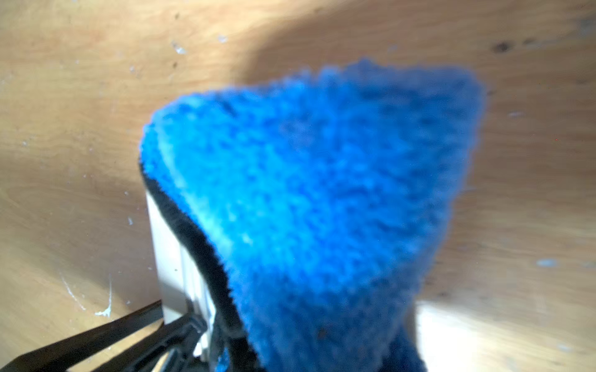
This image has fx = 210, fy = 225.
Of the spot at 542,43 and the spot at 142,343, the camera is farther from the spot at 142,343.
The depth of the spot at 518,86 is 75mm.
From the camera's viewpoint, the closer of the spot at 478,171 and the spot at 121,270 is the spot at 478,171.
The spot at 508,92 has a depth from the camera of 76mm.
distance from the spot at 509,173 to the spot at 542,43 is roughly 42mm
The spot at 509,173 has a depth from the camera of 79mm.
